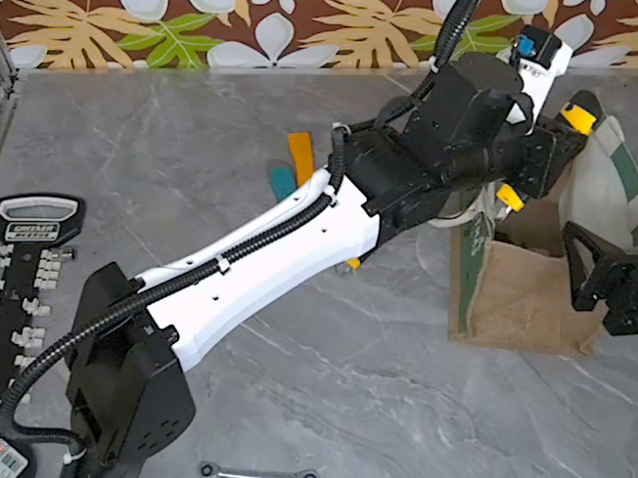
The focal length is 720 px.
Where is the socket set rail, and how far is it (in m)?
(24, 229), 1.013 m
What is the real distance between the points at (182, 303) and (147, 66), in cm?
83.7
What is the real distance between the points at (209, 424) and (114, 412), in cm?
36.2
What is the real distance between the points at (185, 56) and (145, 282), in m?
0.802
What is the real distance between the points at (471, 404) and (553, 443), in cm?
10.3
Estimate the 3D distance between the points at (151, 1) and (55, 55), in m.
0.215
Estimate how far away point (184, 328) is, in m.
0.477
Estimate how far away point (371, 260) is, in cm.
100.9
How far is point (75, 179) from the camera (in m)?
1.090
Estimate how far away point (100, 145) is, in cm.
113.1
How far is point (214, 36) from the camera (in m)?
1.204
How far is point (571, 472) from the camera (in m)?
0.832
